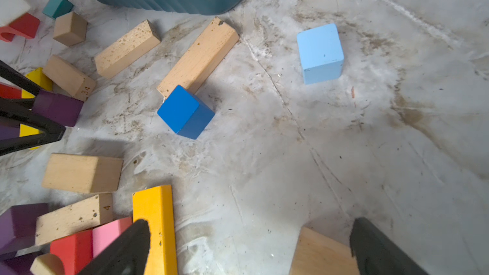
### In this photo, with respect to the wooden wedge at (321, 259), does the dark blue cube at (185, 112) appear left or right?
left

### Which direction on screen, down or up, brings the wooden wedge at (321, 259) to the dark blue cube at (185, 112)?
up

